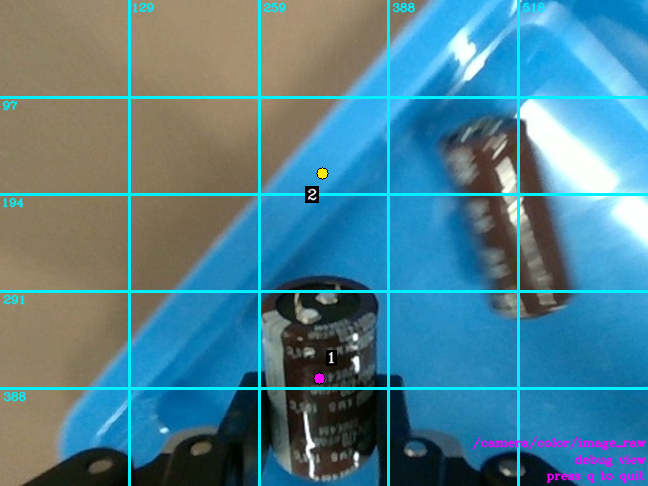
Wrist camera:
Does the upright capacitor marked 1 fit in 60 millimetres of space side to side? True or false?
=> true
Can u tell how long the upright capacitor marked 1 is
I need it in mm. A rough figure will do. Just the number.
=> 52
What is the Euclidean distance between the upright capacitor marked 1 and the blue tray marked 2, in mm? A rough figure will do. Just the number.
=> 59
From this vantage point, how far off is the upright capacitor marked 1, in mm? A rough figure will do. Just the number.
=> 131
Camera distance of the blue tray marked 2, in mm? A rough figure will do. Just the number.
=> 162
